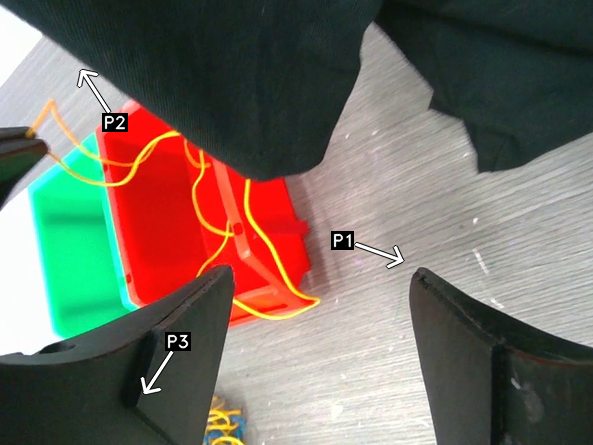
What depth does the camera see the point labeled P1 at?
It's about 10.4 inches away.
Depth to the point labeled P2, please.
The depth is 19.3 inches.
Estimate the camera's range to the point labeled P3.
Maybe 3.2 inches.
